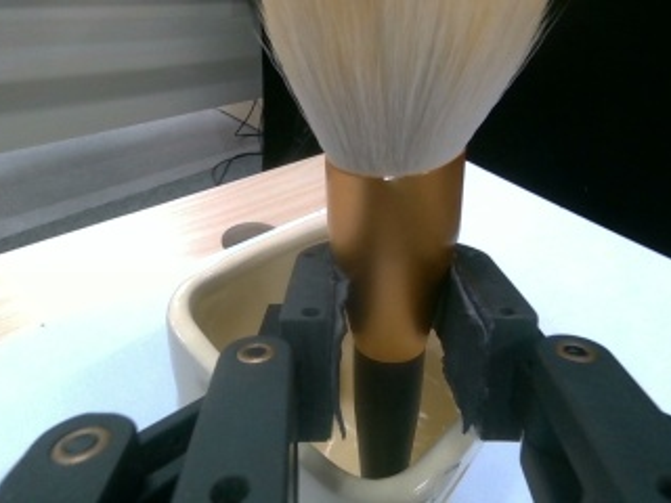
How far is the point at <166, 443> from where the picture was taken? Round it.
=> Around 7 centimeters.
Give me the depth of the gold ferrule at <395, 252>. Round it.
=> Around 8 centimeters.
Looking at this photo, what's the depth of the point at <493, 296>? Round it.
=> Around 8 centimeters.
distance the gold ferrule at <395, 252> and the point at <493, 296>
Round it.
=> Around 2 centimeters.
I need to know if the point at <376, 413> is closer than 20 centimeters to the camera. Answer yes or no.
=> Yes.
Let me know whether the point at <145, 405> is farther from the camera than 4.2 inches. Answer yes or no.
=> Yes.
